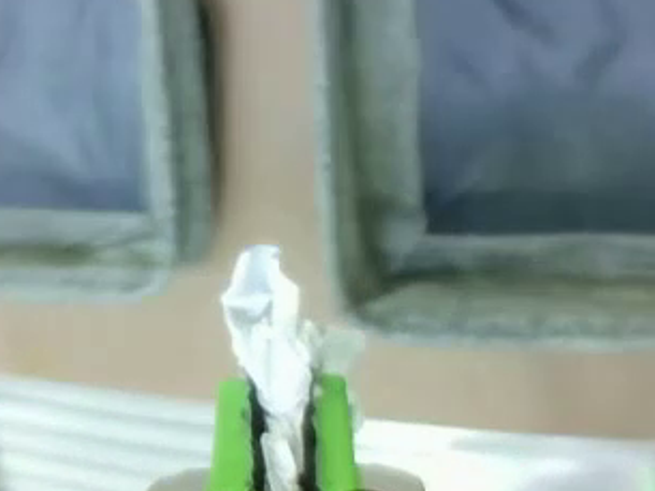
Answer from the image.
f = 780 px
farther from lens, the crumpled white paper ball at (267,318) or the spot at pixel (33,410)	The spot at pixel (33,410)
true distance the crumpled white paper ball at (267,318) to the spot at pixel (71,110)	347 mm
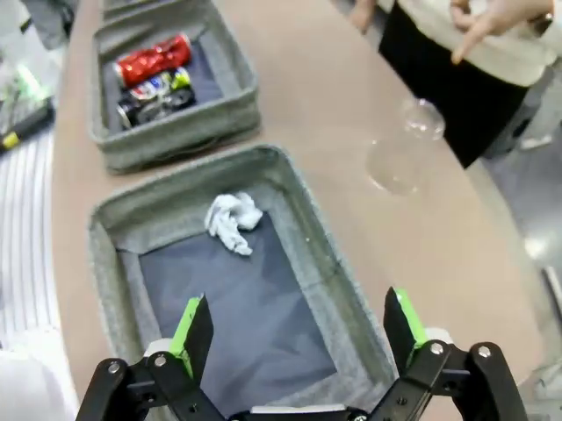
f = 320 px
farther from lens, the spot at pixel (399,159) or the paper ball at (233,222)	The spot at pixel (399,159)
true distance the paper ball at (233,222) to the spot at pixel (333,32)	468 mm
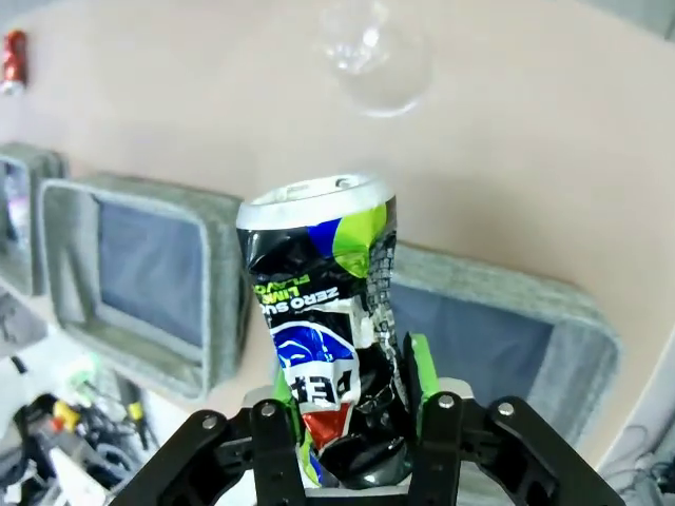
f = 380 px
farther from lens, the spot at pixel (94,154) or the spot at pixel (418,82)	The spot at pixel (94,154)
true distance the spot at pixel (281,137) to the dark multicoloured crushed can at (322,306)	305 mm
